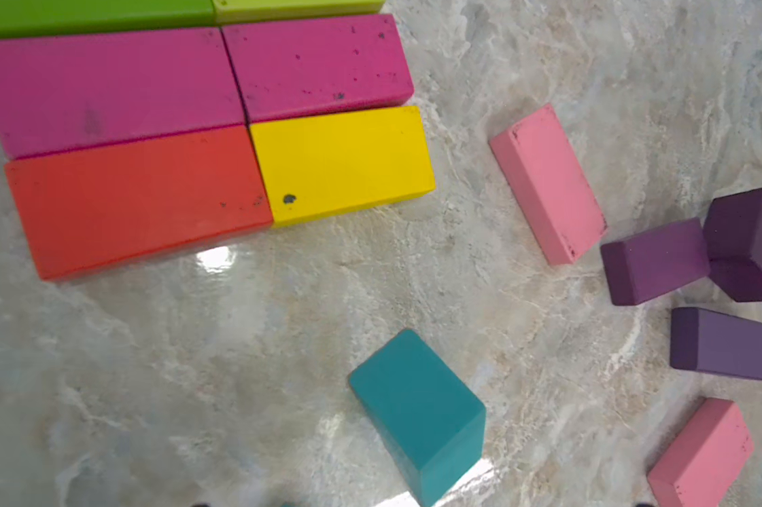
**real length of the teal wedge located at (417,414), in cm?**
Approx. 5.0 cm

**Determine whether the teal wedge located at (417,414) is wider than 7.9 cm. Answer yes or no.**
No

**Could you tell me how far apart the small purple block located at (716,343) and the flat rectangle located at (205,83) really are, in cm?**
Approx. 24.9 cm

